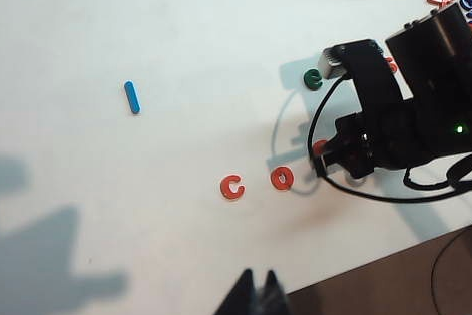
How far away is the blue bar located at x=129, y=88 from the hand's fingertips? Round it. It's 15 inches.
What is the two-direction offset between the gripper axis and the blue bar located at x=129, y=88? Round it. Shift 6 inches to the left and 5 inches down.
